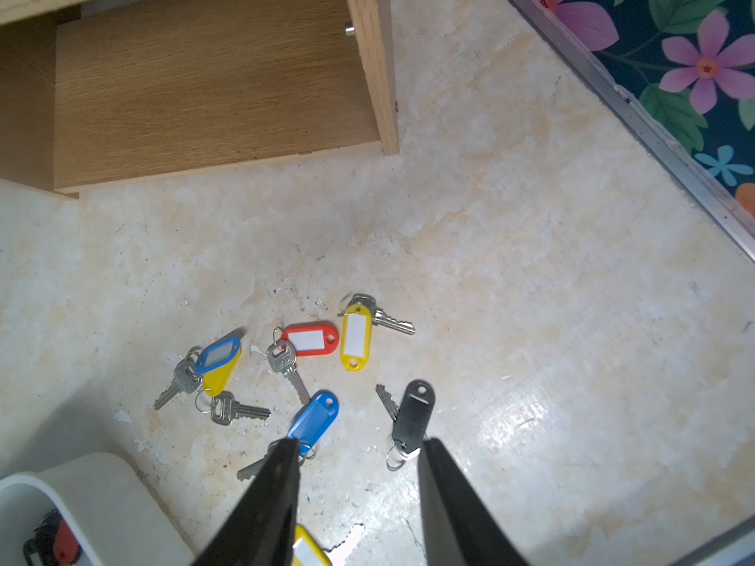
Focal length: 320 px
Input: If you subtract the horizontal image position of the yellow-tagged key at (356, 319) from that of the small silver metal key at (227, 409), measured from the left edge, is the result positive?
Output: no
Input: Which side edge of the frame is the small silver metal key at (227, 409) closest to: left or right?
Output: left
